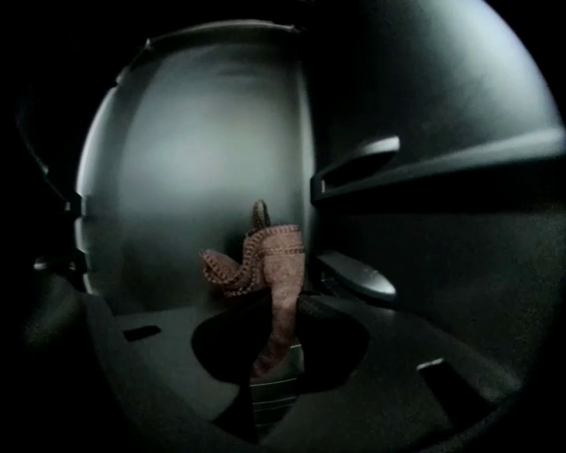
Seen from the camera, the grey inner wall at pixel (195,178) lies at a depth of 0.105 m.
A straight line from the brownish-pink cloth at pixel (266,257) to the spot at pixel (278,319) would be 0.052 m long.
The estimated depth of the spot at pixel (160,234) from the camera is 0.101 m.
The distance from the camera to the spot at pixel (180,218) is 0.105 m.
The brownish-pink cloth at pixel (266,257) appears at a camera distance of 0.102 m.
